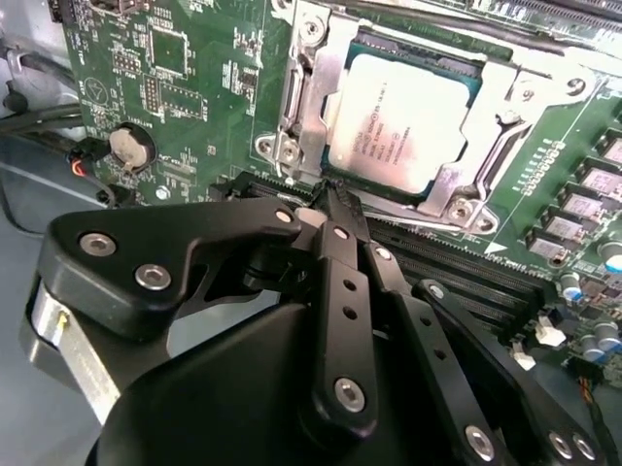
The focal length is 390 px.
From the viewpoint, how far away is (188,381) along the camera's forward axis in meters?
0.06

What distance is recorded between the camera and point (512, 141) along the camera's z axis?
12.6 cm

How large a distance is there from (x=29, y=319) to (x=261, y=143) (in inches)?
4.28

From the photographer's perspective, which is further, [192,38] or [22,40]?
[22,40]

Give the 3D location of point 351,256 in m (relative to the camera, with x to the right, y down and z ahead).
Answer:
(0.012, 0.008, 0.113)

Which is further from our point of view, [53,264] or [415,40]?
[415,40]

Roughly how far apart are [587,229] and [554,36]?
0.232 ft

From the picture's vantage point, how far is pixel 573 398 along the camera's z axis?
0.17 m

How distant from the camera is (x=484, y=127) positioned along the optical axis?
4.92 inches

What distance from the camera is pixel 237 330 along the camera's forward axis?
7.7 centimetres

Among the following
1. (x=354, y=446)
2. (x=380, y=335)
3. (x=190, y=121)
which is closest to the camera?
(x=354, y=446)

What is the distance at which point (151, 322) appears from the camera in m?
0.07

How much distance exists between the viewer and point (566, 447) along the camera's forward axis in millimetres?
79

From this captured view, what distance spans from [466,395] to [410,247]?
0.307 ft

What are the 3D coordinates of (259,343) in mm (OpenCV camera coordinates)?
(-10, 22, 76)

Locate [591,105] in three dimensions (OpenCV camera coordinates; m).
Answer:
(0.086, -0.038, 0.117)

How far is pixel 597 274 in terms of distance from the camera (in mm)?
149

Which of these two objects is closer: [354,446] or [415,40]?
[354,446]

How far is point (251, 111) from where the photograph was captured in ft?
0.51

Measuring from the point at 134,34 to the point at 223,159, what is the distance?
0.06m

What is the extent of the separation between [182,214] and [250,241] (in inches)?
0.76

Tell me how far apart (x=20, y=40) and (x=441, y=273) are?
23.2 centimetres

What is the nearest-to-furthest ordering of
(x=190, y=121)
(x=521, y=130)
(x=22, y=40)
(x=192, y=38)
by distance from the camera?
1. (x=521, y=130)
2. (x=192, y=38)
3. (x=190, y=121)
4. (x=22, y=40)
